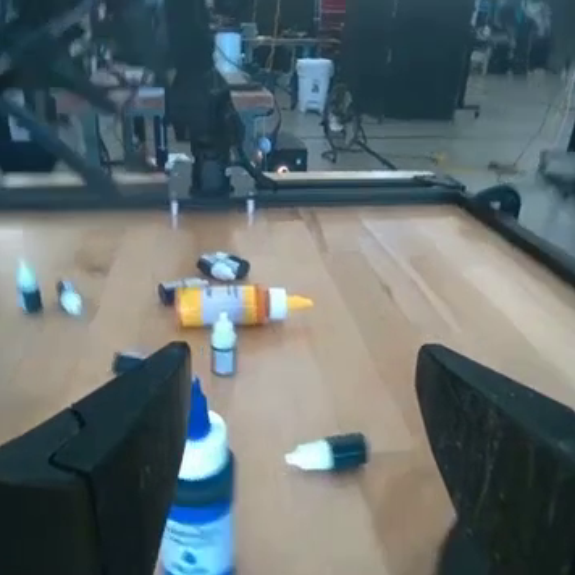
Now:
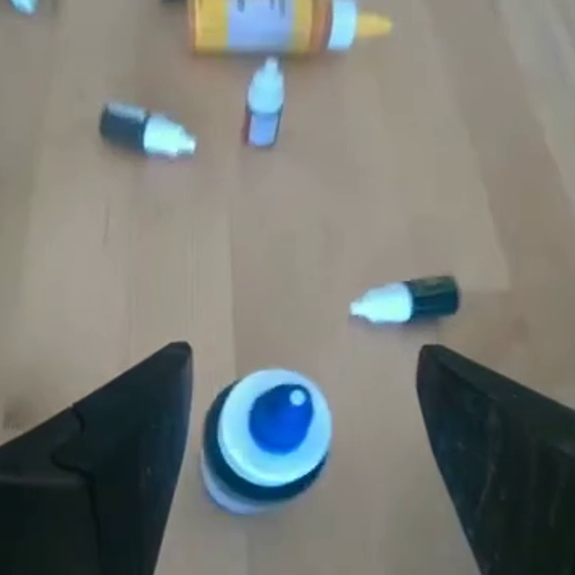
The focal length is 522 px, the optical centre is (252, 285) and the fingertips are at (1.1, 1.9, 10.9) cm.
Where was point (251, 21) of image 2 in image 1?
[216, 304]
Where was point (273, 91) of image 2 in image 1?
[226, 331]
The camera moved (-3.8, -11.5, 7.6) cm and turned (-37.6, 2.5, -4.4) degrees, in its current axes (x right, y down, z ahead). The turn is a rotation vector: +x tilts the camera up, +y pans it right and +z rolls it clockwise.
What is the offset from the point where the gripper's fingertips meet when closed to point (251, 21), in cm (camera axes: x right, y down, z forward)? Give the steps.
Same point in image 1: (216, 304)
Lens distortion: small
Corrected for the turn = (216, 304) rotated by (37.6, -2.5, 4.4) degrees = (195, -93)
Disparity in y = -93 − 21 = -114 px
Pixels from centre = -93 − 285 = -378 px
Depth = (focal length × move down − pixels from centre × move ahead) / disparity = (522 × (-11.5) − (-378) × 7.6) / (-114) = (-6003 − (-2872.8)) / (-114) = -3130.2 / (-114) = 27.5 cm
Right of the camera = (x − centre x) × depth / focal length = (251 − 252) × 27.5 / 522 = -0.1 cm
Down from the camera = (y − centre y) × depth / focal length = (21 − 285) × 27.5 / 522 = -13.9 cm
Offset = (right, down, depth) − fingertips = (-0.1, -13.9, 27.5) − (1.1, 1.9, 10.9) = (-1.2, -15.8, 16.6) cm
Would closing now pinch that exact spot? no
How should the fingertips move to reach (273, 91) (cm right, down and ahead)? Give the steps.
Same point in image 1: (226, 331)
Lens distortion: small
Corrected for the turn = (226, 331) rotated by (37.6, -2.5, 4.4) degrees = (207, -52)
Disparity in y = -52 − 91 = -143 px
Pixels from centre = -52 − 285 = -337 px
Depth = (focal length × move down − pixels from centre × move ahead) / disparity = (522 × (-11.5) − (-337) × 7.6) / (-143) = (-6003 − (-2561.2)) / (-143) = -3441.8 / (-143) = 24.1 cm
Right of the camera = (x − centre x) × depth / focal length = (273 − 252) × 24.1 / 522 = 1.0 cm
Down from the camera = (y − centre y) × depth / focal length = (91 − 285) × 24.1 / 522 = -9.0 cm
Offset = (right, down, depth) − fingertips = (1.0, -9.0, 24.1) − (1.1, 1.9, 10.9) = (-0.1, -10.9, 13.2) cm
Would closing now pinch that exact spot? no
